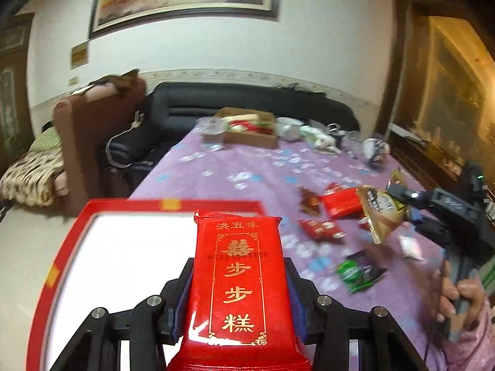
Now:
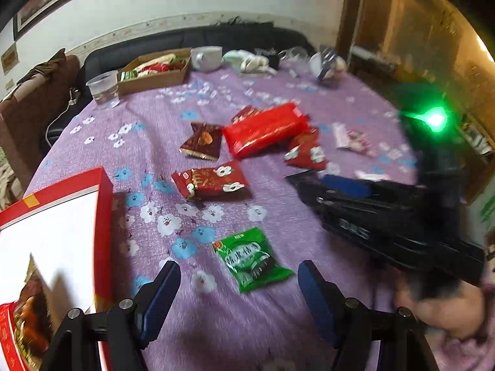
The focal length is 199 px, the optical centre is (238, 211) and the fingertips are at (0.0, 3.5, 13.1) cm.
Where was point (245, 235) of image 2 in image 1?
[348, 263]
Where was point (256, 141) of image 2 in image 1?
[345, 210]
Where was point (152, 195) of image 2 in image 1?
[290, 231]
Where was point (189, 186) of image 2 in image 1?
[317, 230]
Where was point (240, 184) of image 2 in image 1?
[342, 234]
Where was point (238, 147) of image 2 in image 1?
[333, 211]
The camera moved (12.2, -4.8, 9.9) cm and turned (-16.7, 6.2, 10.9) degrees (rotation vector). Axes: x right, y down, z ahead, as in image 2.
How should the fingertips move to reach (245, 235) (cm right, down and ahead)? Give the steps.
In image 1: (348, 263)
Lens distortion: too large to triangulate
Depth by eye ≈ 15.8 cm
Right of the camera = (x - centre x) · depth / focal length = (245 - 238) · 15.8 / 199 = 0.6 cm
Down from the camera = (y - centre y) · depth / focal length = (235 - 211) · 15.8 / 199 = 1.9 cm
From the fingertips = (right, down, depth) - fingertips = (0.6, 1.9, 15.8) - (0.0, 3.5, 13.1) = (0.6, -1.6, 2.7) cm
Between the fingers? no
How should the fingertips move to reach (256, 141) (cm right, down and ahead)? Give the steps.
In image 1: (345, 210)
Lens distortion: too large to triangulate
Depth by eye ≈ 21.7 cm
Right of the camera ≈ 2.1 cm
Down from the camera ≈ -7.9 cm
From the fingertips = (right, down, depth) - fingertips = (2.1, -7.9, 21.7) - (0.0, 3.5, 13.1) = (2.1, -11.4, 8.6) cm
Between the fingers? no
